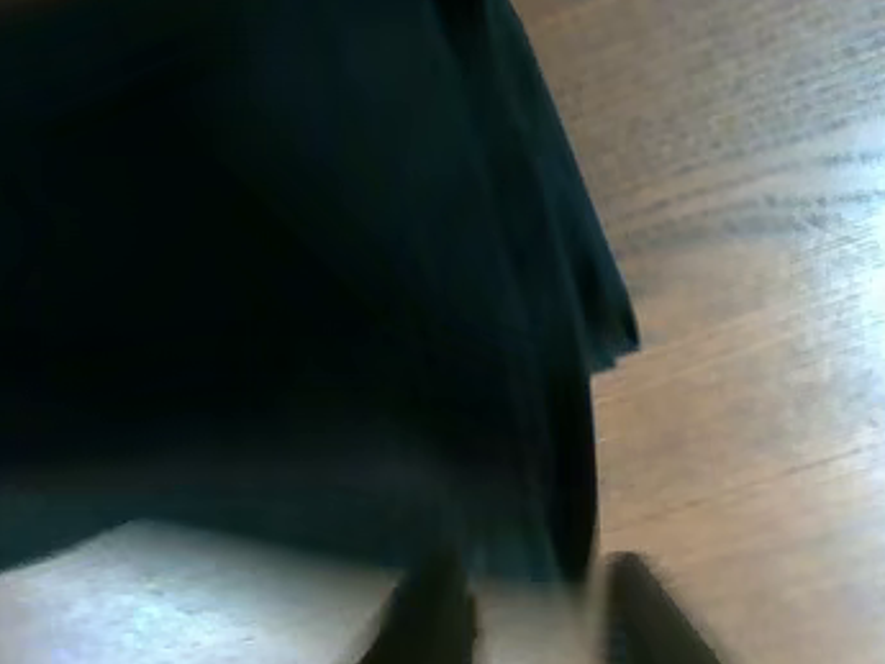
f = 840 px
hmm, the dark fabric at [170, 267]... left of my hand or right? left
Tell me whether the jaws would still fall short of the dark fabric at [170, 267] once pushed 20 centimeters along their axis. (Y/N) N
